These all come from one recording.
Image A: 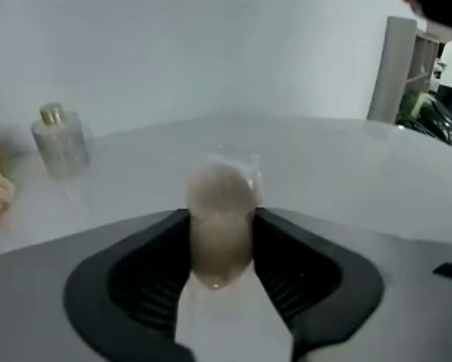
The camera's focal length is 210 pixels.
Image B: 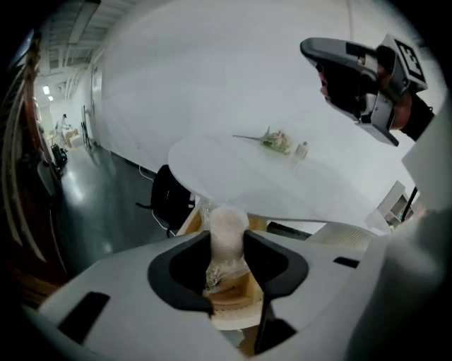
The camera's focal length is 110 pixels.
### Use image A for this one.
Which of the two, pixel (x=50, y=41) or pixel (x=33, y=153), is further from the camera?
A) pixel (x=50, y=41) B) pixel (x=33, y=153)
B

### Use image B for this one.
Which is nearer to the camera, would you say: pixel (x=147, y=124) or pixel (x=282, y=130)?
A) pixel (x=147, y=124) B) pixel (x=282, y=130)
B

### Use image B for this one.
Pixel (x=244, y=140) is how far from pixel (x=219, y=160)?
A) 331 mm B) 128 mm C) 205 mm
A

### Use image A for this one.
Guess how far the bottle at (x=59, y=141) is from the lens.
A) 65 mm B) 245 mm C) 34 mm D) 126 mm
B

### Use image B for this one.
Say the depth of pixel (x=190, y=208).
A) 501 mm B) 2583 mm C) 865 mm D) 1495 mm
C

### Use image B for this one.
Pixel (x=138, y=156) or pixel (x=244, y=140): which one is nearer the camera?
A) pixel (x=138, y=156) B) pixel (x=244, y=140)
B

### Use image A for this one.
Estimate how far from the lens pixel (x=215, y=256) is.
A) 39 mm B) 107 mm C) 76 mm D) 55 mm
B

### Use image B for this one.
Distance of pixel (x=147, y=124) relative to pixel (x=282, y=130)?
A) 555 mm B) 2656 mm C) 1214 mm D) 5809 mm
C

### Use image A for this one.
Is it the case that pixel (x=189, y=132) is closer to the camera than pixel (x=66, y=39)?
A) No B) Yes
A

